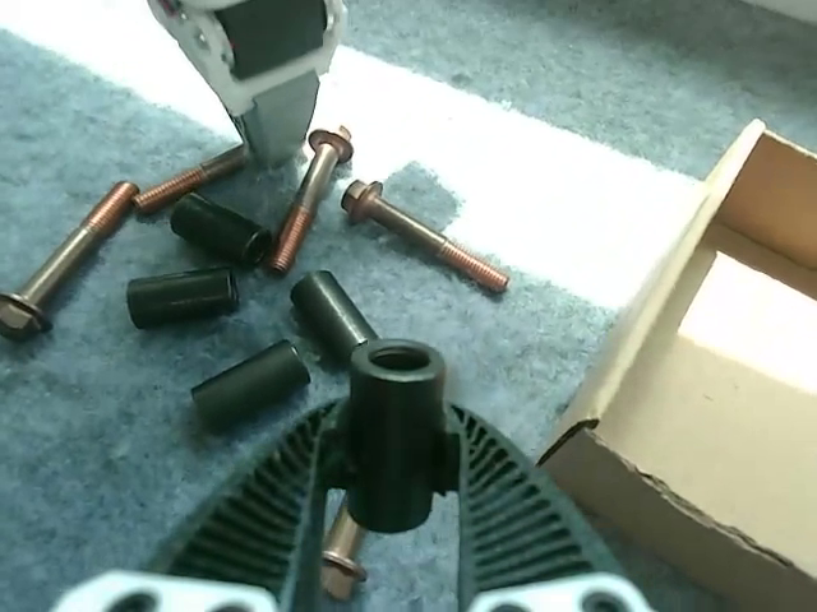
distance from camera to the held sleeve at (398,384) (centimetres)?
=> 10.7 centimetres
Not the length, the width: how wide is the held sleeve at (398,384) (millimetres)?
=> 20 millimetres
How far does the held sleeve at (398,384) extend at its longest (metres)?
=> 0.038 metres
